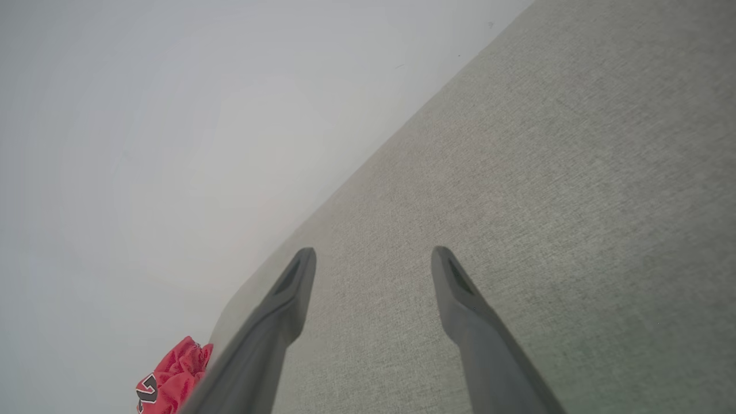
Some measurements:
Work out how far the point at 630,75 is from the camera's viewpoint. ~165 millimetres
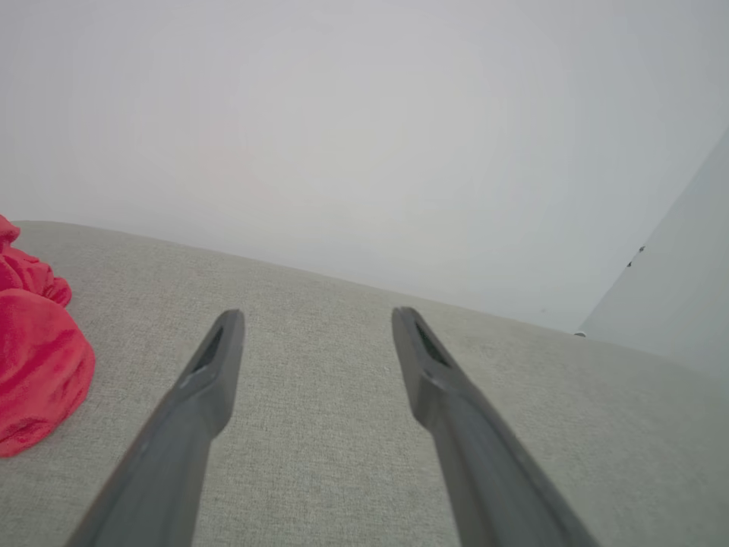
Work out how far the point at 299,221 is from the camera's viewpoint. ~589 millimetres
